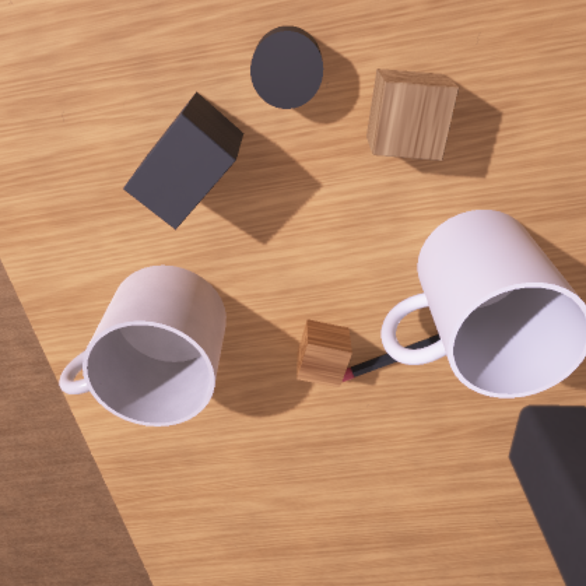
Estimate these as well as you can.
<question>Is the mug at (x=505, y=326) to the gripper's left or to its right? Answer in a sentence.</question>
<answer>Aligning the TCP with the mug at (x=505, y=326) requires a shift to the right.</answer>
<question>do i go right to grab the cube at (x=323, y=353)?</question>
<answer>yes</answer>
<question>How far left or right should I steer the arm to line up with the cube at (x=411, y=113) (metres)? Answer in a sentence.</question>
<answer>With respect to the gripper tips, the lateral displacement of the cube at (x=411, y=113) is 0.078 m to the right.</answer>
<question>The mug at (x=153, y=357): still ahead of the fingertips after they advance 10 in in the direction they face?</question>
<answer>yes</answer>
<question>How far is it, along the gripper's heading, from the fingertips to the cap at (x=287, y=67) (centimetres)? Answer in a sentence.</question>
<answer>The forward offset of the cap at (x=287, y=67) from the gripper's fingertips along the gripper's axis is 29.9 cm.</answer>
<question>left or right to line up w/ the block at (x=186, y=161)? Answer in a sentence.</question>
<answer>To line up with the block at (x=186, y=161), the gripper must shift left.</answer>
